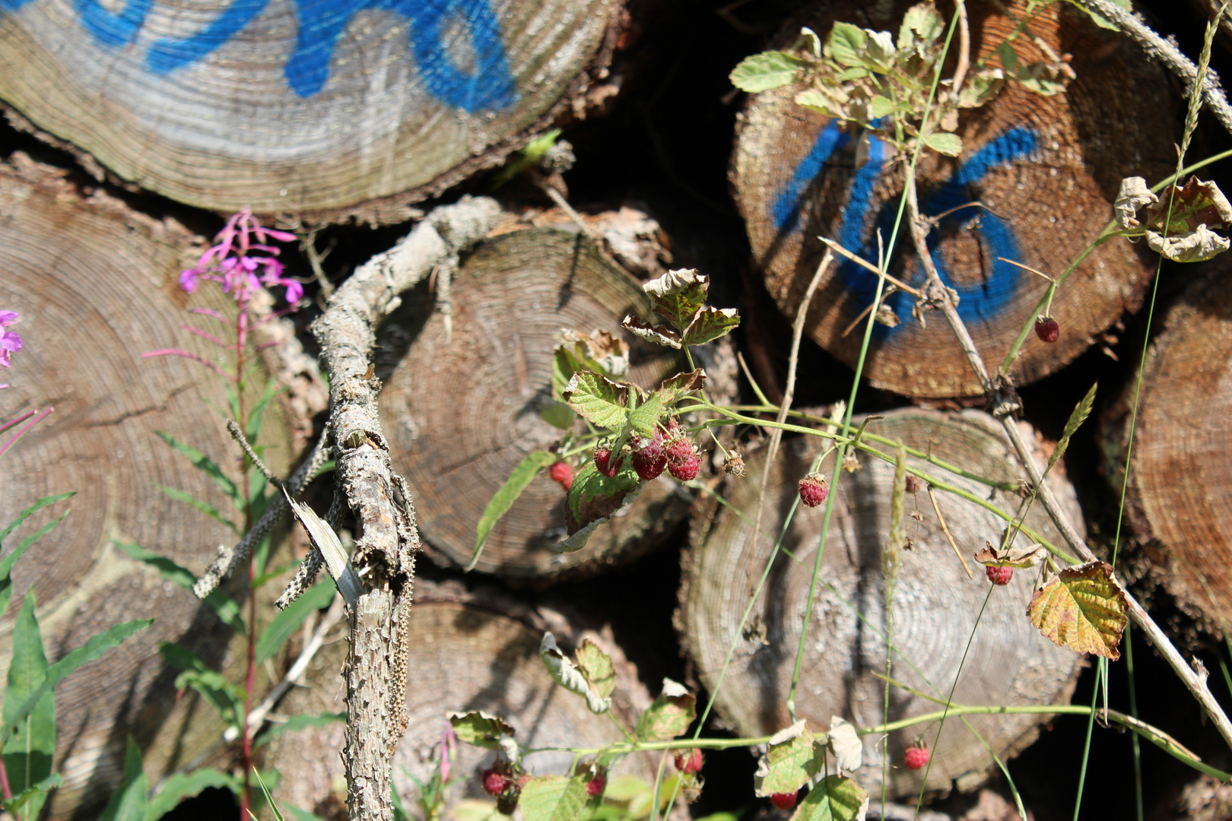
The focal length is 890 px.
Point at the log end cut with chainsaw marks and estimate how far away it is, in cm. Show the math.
Position in the image: (862, 602)
Edge pixels: (687, 568), (1079, 657)
Size in the image = √((1079 - 687)² + (657 - 568)²) = 402 px
True size ≈ 27.4 cm
Depth = focal length · true size / size in the image = 890 · 27.4 / 402 = 60.7 cm
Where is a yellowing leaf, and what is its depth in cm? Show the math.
Position in the image: (1082, 610)
Edge pixels: (1037, 590), (1124, 629)
Size in the image = √((1124 - 1037)² + (629 - 590)²) = 95 px
True size ≈ 4.4 cm
Depth = focal length · true size / size in the image = 890 · 4.4 / 95 = 41.2 cm
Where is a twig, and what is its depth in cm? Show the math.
Position in the image: (261, 523)
Edge pixels: (198, 597), (328, 425)
Size in the image = √((328 - 198)² + (597 - 425)²) = 216 px
True size ≈ 12.0 cm
Depth = focal length · true size / size in the image = 890 · 12.0 / 216 = 49.4 cm
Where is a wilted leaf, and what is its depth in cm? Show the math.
Position in the image: (508, 497)
Edge pixels: (467, 568), (541, 451)
Size in the image = √((541 - 467)² + (568 - 451)²) = 138 px
True size ≈ 7.7 cm
Depth = focal length · true size / size in the image = 890 · 7.7 / 138 = 49.7 cm
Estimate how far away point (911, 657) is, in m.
0.60
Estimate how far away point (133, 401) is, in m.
0.62
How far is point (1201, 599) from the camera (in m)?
0.57
